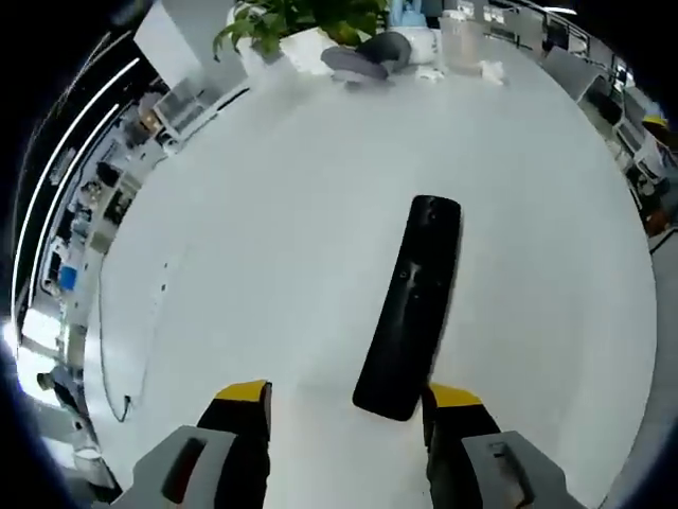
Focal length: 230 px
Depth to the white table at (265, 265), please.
18.1 centimetres
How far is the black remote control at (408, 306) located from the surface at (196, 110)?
256.4 centimetres
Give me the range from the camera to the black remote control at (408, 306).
12.9 centimetres
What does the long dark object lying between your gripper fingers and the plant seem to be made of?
It seems to be made of plastic.
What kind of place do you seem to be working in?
It looks like an indoor office or lab, with desks and equipment around the edges.
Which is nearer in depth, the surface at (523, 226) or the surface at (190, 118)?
the surface at (523, 226)
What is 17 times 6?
It's 102.
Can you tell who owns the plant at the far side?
No, I can't tell from the photo.
